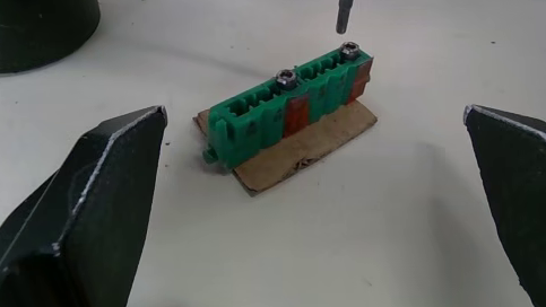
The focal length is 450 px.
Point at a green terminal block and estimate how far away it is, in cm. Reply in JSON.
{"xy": [253, 120], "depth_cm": 10.0}
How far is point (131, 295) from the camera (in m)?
0.09
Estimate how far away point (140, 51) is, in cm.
13.7
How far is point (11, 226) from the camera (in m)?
0.06
